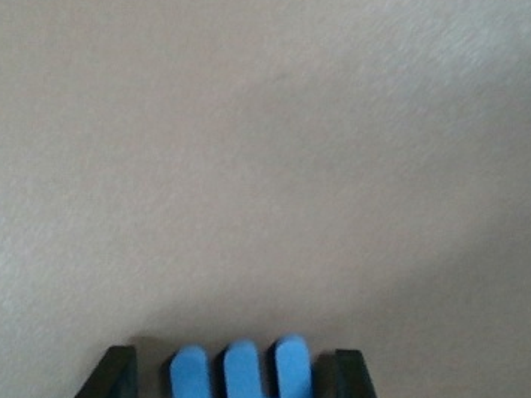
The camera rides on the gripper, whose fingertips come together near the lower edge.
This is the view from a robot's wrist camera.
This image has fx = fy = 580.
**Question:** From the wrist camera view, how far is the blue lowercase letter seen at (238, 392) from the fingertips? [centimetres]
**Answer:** 1.4

